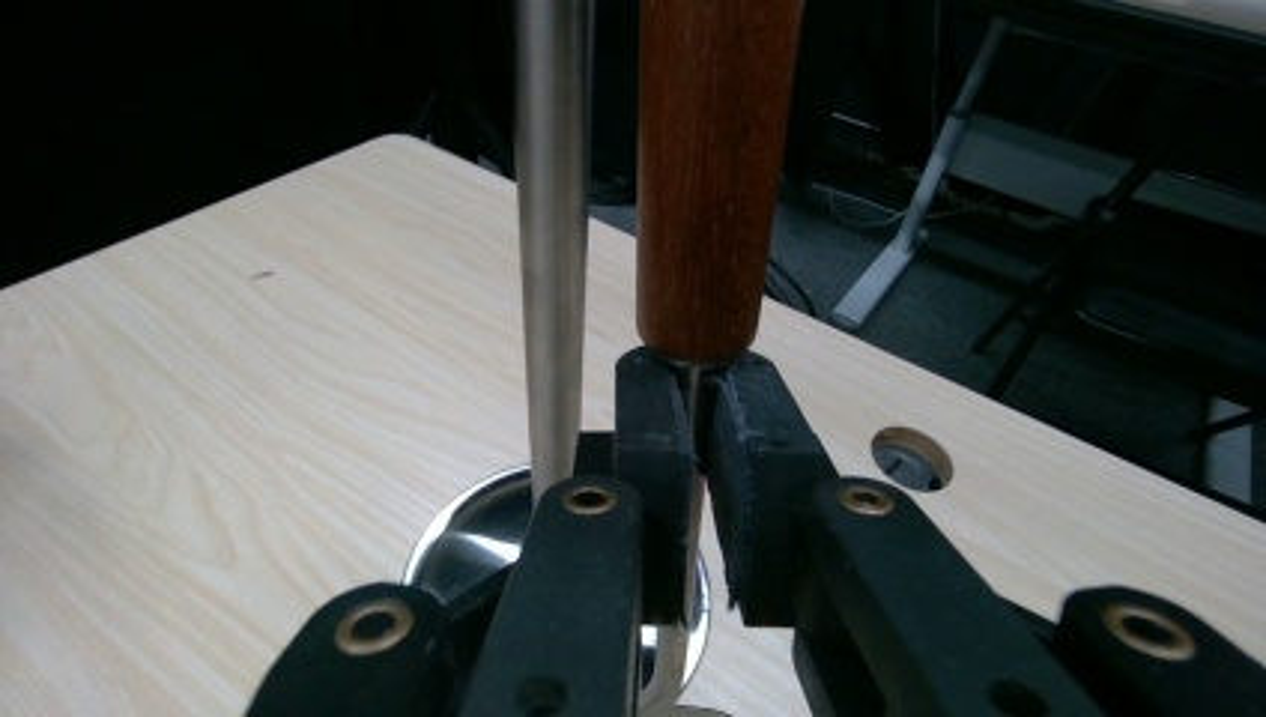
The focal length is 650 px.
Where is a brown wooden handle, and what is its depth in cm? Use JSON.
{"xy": [718, 43], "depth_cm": 7.4}
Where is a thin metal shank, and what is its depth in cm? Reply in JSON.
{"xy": [550, 126], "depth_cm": 14.8}
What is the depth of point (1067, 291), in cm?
94.5
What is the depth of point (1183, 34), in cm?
81.0
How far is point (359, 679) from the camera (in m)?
0.051
